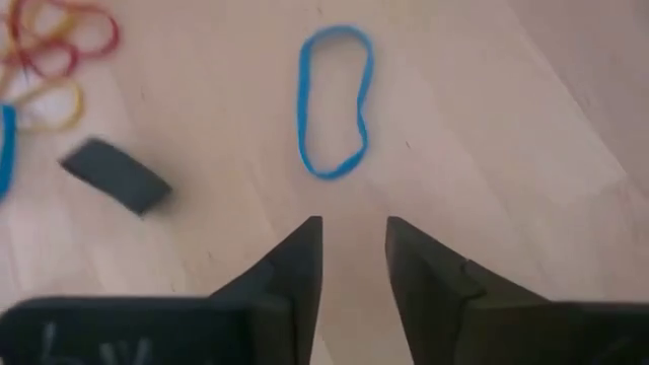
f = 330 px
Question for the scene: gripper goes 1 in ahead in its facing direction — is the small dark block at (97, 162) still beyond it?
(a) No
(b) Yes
b
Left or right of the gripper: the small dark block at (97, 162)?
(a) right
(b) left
b
